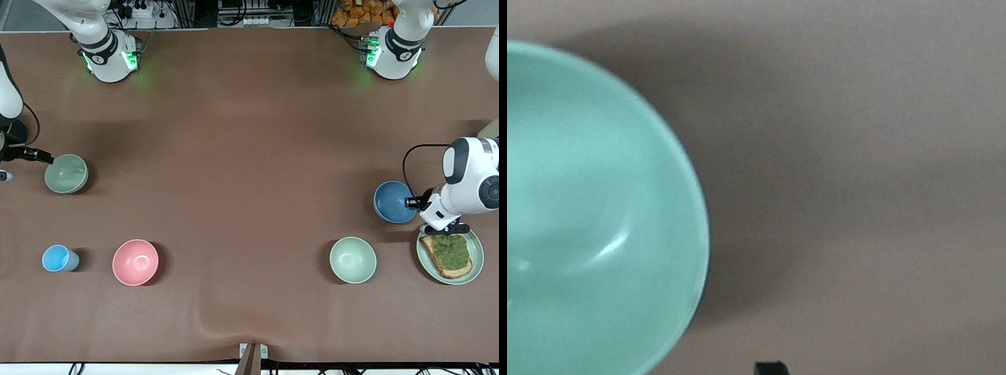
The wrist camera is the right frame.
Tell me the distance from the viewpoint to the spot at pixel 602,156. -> The spot at pixel 602,156 sits about 9.5 inches away.
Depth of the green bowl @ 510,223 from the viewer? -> The depth is 9.9 inches.
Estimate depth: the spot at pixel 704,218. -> Somewhere near 8.8 inches.
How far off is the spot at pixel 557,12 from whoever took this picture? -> That's 9.0 inches.
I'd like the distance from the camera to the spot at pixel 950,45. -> Looks like 9.7 inches.
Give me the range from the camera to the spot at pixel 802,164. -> I'd estimate 10.2 inches.
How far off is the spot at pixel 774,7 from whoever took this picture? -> 9.3 inches or so.
